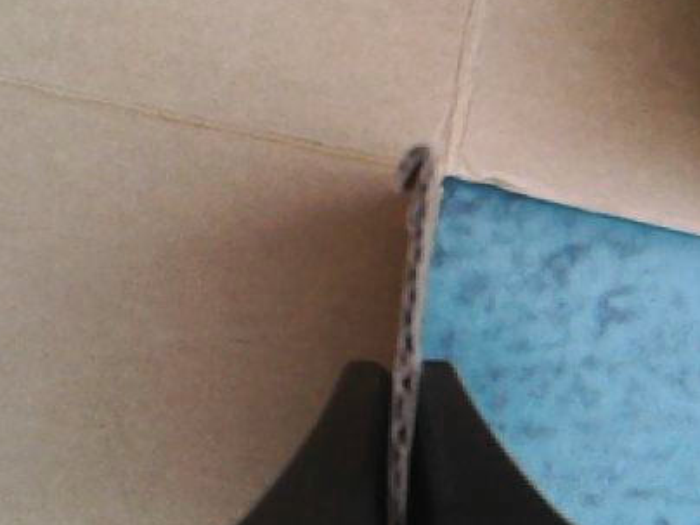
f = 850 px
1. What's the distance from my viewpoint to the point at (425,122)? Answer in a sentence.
Looking through the camera, the point at (425,122) is about 18.0 centimetres away.
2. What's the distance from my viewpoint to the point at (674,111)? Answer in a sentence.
Looking through the camera, the point at (674,111) is about 18.1 centimetres away.
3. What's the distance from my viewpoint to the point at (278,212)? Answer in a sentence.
Looking through the camera, the point at (278,212) is about 17.9 centimetres away.
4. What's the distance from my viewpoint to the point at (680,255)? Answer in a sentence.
Looking through the camera, the point at (680,255) is about 18.9 centimetres away.
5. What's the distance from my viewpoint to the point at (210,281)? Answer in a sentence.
Looking through the camera, the point at (210,281) is about 18.0 centimetres away.
